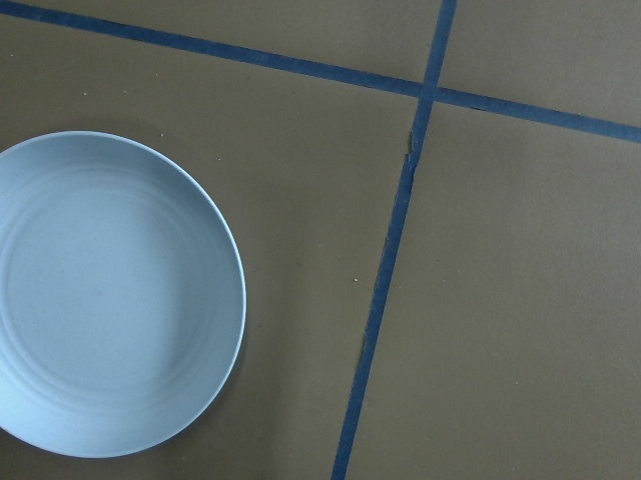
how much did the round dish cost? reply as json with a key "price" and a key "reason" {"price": null, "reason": "can't tell the price from a photo"}
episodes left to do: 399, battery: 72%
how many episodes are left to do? 399 episodes
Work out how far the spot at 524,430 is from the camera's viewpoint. 335 mm
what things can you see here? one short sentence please there's a pale blue plate on a brown surface with dark blue lines.
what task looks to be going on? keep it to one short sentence no clear task is visible, though it may be about to involve the empty plate.
